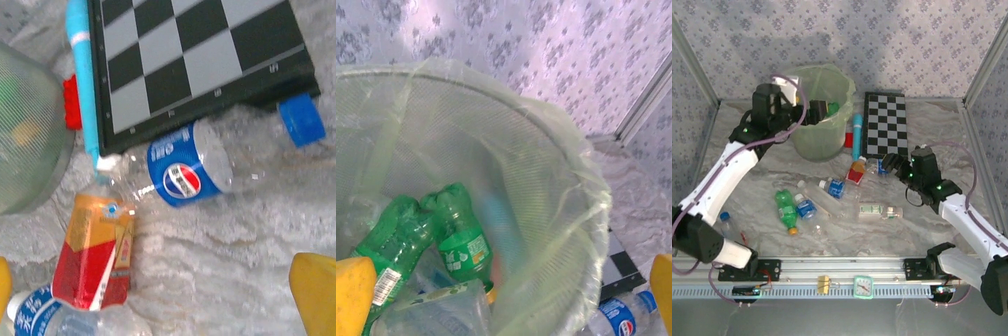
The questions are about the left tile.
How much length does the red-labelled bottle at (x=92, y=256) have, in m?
Roughly 0.089 meters at its longest.
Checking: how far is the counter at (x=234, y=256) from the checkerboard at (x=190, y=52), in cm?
Looks like 16.2 centimeters.
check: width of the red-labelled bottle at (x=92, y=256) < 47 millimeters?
no
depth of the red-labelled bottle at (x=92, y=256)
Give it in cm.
Roughly 22.9 centimeters from the viewpoint.
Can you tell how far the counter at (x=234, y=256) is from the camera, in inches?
I'd say 8.5 inches.
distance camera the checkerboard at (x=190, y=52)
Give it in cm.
About 22.5 centimeters.
